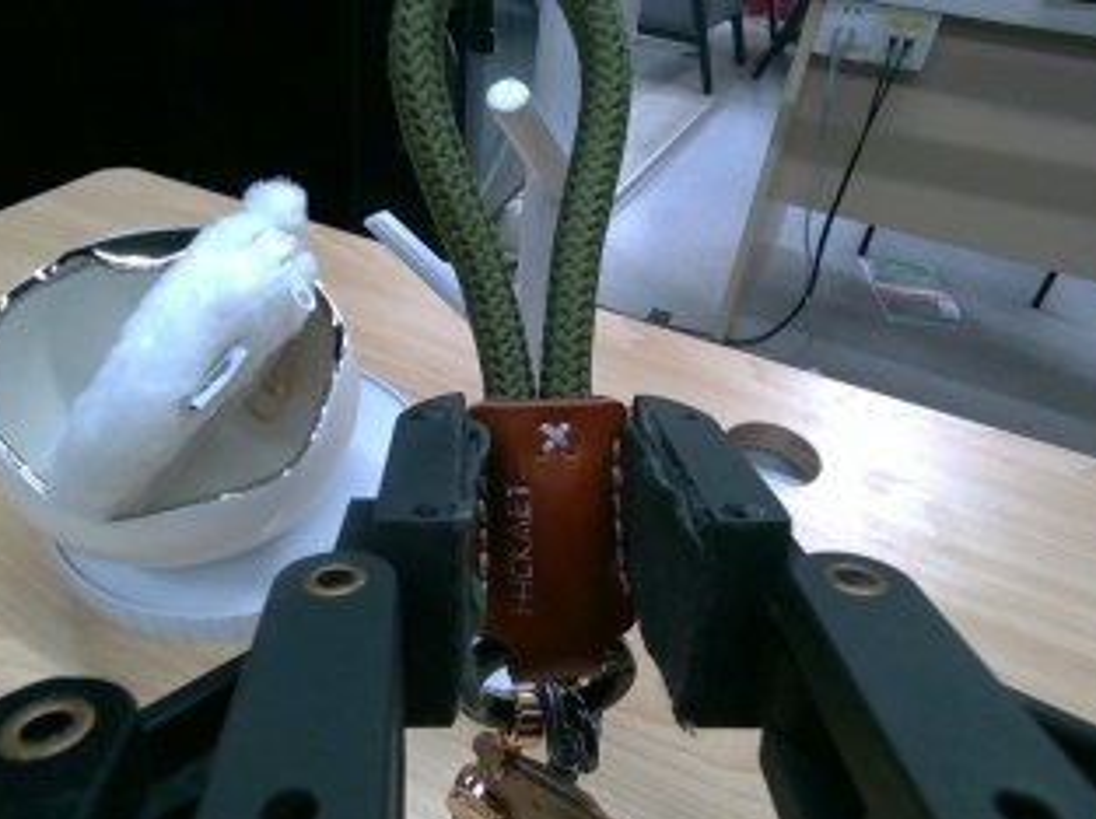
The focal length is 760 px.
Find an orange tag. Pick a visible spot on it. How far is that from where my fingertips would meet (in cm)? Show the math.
Where the fingertips would meet: at (548, 463), depth ≈ 11.2 cm
Orange tag: at (558, 603), depth ≈ 9.6 cm
Forward = object depth − fingertip depth = 9.6 − 11.2 = -1.6 cm
Right of the fingertips ≈ 0.0 cm
Down from the fingertips ≈ 1.7 cm
Straight-line distance = √(forward² + right² + down²) = √((-1.6)² + 0.0² + 1.7²) = 2.3 cm
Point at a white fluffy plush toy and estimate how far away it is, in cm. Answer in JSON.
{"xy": [225, 306], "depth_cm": 22.2}
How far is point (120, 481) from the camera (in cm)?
22.3
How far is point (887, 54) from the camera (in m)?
1.206
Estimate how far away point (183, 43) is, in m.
1.260
